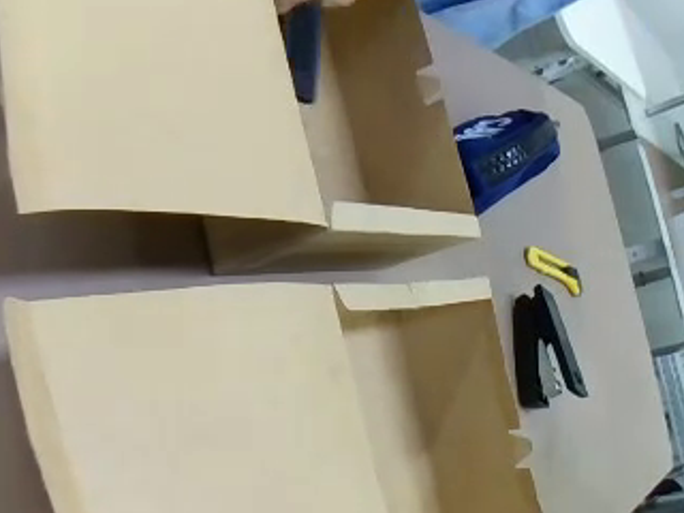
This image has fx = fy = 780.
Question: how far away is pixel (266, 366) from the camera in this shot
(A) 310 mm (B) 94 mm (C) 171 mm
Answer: A

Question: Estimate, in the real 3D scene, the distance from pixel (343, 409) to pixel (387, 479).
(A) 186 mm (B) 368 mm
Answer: A

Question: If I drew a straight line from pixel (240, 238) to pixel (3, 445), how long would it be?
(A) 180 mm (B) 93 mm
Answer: A

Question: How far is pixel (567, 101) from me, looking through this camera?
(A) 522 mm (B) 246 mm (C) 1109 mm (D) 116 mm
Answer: C

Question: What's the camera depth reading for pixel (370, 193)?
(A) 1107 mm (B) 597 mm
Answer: B

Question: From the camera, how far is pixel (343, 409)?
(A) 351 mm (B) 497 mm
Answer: A

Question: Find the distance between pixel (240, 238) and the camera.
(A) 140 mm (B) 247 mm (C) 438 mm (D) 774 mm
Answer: C

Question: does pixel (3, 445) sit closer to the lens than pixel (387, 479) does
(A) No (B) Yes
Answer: B

